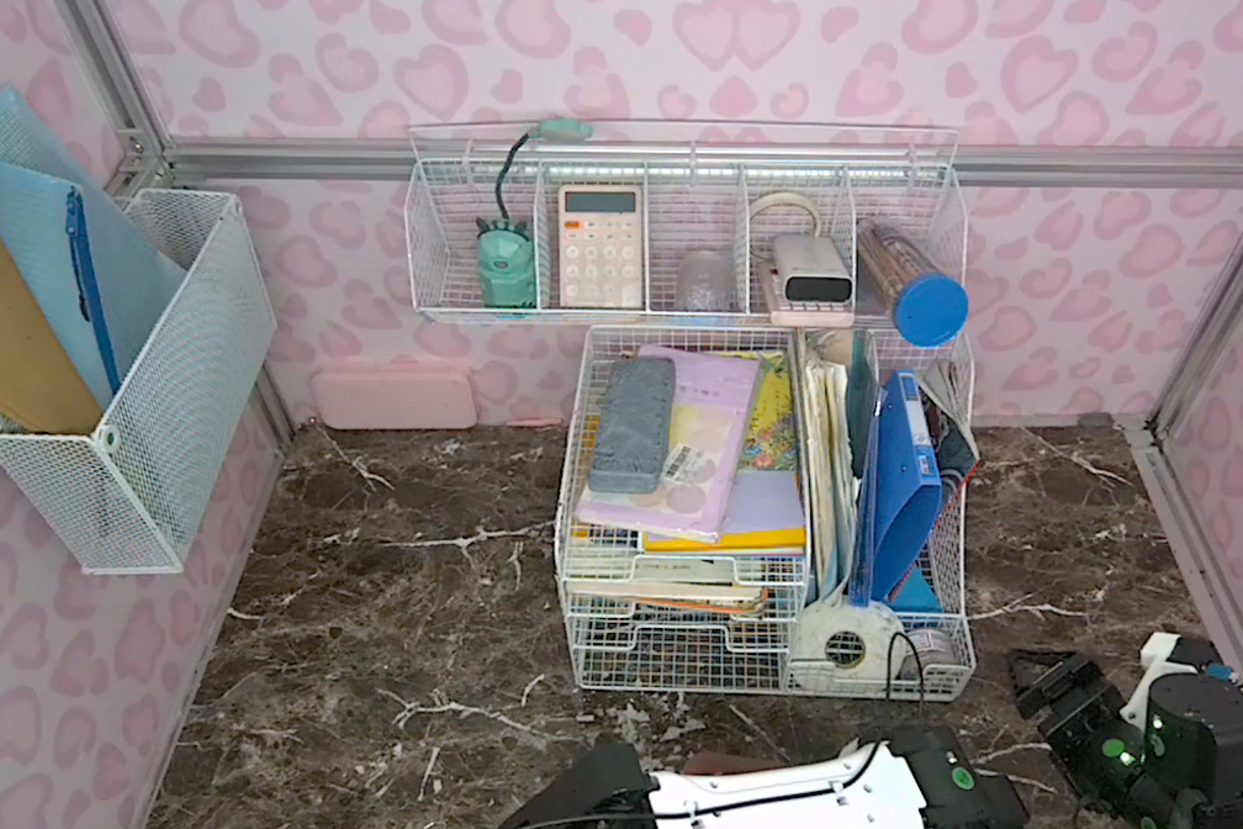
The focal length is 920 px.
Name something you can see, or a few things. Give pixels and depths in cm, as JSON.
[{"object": "pink pencil case", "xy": [339, 399], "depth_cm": 120.3}, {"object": "pink purple notebook", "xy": [715, 394], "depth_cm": 95.3}, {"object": "pink white calculator", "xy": [599, 226], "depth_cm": 96.1}, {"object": "blue pen", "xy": [90, 286], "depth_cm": 68.2}, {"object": "grey pencil pouch", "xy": [636, 415], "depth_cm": 89.6}, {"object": "blue file folder", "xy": [900, 476], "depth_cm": 91.4}]
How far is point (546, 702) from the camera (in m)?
0.98
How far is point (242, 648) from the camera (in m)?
1.02
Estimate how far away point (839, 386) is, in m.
0.85
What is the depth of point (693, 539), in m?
0.84
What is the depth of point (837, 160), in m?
0.95
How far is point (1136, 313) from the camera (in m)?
1.14
